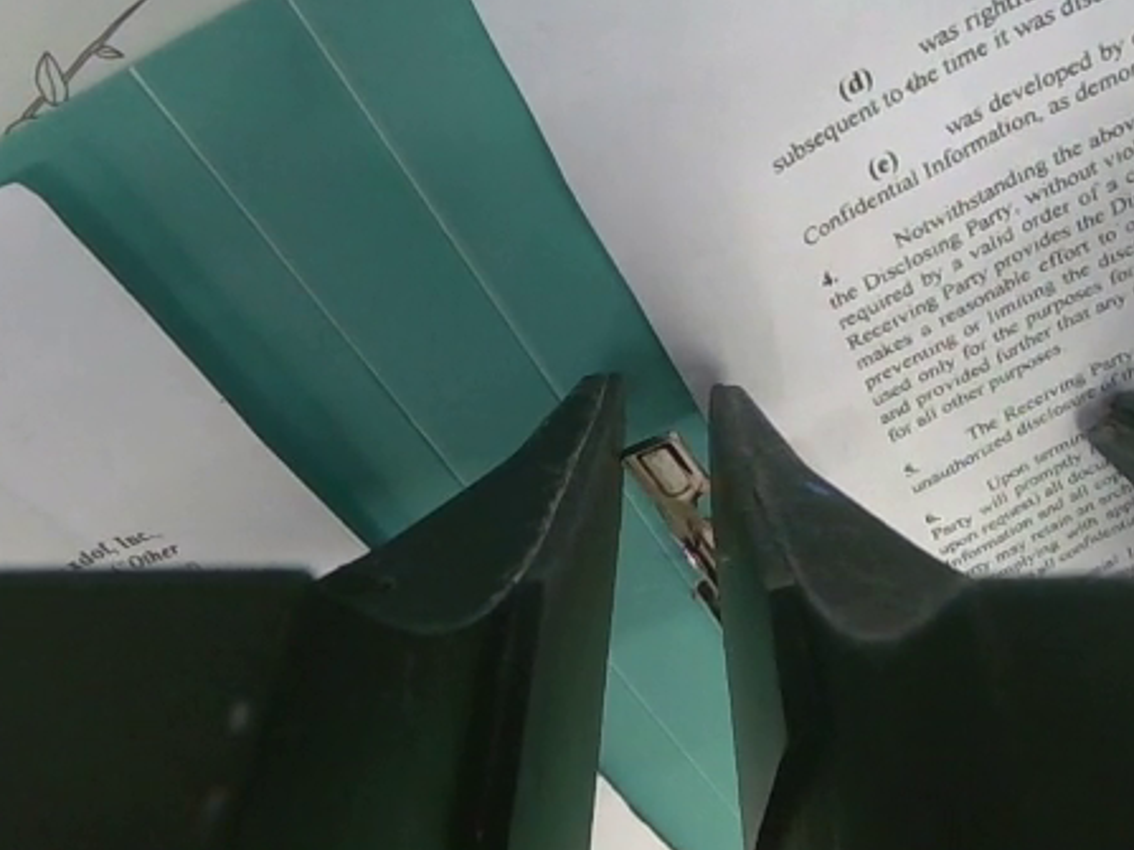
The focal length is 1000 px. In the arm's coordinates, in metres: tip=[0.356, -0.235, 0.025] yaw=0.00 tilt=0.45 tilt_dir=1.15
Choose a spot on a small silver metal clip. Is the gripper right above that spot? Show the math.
Small silver metal clip: at (668, 470)
Going straight down, the gripper lands at: (657, 386)
Gap right in the picture ≈ 0.002 m
Gap up in the picture ≈ -0.015 m
Picture right, in the arm's axes = (cos(yaw), sin(yaw)) = (cos(0.00), sin(0.00)) = (1.000, 0.000)
Picture up, in the arm's axes = (-sin(yaw), cos(yaw)) = (0.000, 1.000)
Move = gap right × picture right + gap up × picture up = 0.002 × (1.000, 0.000) + (-0.015) × (0.000, 1.000) = (0.002, -0.015) m
New position = tip + move = (0.356, -0.235) + (0.002, -0.015) = (0.358, -0.250) m
Length of the move = √(0.002² + (-0.015)²) = 0.015 m
Lined up (within 0.02 m)? 0.015 < 0.02, so yes
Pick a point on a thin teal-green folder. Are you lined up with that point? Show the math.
Thin teal-green folder: at (323, 186)
Going straight down, the gripper lands at: (657, 386)
Gap right in the picture ≈ -0.044 m
Gap up in the picture ≈ 0.036 m
Picture right, in the arm's axes = (cos(yaw), sin(yaw)) = (cos(0.00), sin(0.00)) = (1.000, 0.000)
Picture up, in the arm's axes = (-sin(yaw), cos(yaw)) = (0.000, 1.000)
Move = gap right × picture right + gap up × picture up = -0.044 × (1.000, 0.000) + 0.036 × (0.000, 1.000) = (-0.044, 0.036) m
New position = tip + move = (0.356, -0.235) + (-0.044, 0.036) = (0.312, -0.199) m
Length of the move = √((-0.044)² + 0.036²) = 0.057 m
Lined up (within 0.02 m)? 0.057 ≥ 0.02, so no
